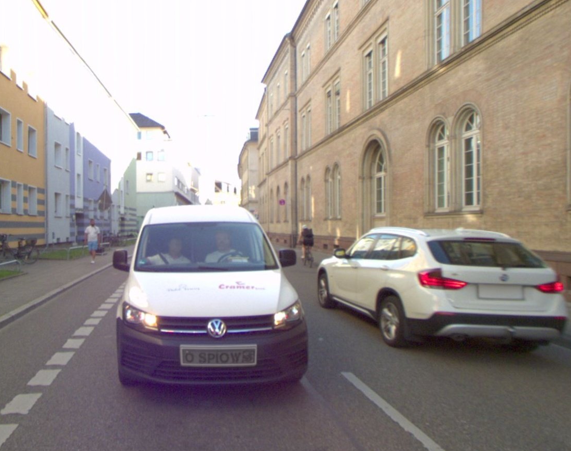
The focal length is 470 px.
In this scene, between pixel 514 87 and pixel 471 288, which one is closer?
pixel 471 288

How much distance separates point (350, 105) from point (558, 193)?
12.6 meters

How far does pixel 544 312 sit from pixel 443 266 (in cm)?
96

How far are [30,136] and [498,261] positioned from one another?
20901mm

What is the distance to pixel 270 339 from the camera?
3937 millimetres

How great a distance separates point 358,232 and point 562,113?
11.0m

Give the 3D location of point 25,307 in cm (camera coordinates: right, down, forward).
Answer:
(-511, 163, 837)

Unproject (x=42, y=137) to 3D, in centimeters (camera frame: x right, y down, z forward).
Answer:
(-1197, -438, 2122)

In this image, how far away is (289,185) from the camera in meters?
32.9

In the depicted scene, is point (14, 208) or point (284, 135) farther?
point (284, 135)

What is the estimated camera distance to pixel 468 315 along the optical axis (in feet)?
17.2

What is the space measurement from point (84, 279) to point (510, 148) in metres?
11.2

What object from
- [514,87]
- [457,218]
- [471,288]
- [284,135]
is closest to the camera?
[471,288]

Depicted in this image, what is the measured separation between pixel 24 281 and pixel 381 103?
14.3 m

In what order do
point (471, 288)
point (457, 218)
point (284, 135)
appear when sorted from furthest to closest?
1. point (284, 135)
2. point (457, 218)
3. point (471, 288)

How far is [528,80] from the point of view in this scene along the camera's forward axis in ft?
37.5

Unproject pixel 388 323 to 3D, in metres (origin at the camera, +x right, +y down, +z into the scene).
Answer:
(1.18, 1.24, 6.44)

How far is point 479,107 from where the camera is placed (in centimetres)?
1302

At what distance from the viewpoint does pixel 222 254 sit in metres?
5.71

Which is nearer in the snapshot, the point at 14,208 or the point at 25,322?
the point at 25,322

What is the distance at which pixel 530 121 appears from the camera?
1136cm

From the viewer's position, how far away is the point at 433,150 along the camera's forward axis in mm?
15457

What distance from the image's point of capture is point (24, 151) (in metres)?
18.6
